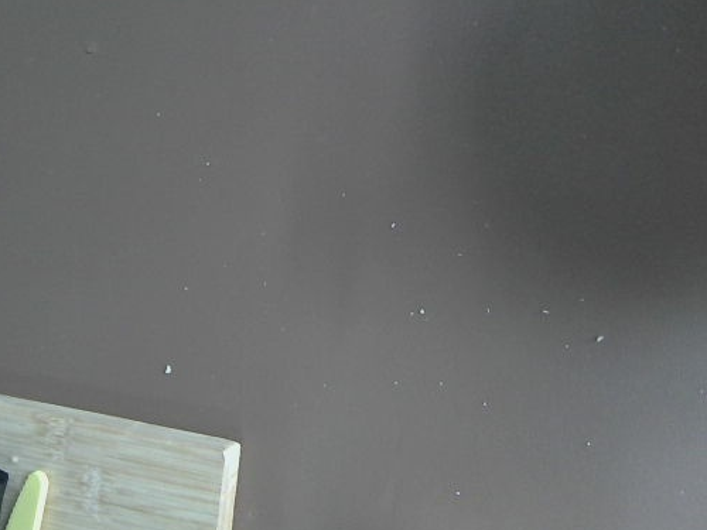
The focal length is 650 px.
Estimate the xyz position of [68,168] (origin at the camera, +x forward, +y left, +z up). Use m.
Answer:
(0.327, 0.141, 0.048)

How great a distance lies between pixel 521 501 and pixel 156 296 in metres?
0.190

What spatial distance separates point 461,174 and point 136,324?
0.170 metres

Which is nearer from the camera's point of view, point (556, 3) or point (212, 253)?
point (556, 3)

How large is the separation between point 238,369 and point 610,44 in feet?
0.710

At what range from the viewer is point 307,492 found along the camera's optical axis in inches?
11.73

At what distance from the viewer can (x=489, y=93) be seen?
28.0 cm

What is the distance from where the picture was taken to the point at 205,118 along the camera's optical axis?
0.310 metres

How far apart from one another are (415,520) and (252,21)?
23.8 cm

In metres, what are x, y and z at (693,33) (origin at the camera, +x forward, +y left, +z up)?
(0.261, -0.139, 0.095)

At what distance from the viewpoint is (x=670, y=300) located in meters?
0.263

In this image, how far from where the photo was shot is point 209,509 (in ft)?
0.957

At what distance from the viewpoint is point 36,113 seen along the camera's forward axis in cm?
33.1

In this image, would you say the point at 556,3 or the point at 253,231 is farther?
the point at 253,231

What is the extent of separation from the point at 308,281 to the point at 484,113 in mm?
108

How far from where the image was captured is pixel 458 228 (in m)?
0.283

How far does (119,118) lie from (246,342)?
0.127 meters

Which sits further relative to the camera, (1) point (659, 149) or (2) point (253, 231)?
(2) point (253, 231)

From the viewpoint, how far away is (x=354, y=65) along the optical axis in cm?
29.4

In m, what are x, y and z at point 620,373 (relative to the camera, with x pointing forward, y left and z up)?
(0.267, -0.110, -0.045)

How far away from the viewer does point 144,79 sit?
12.50 inches
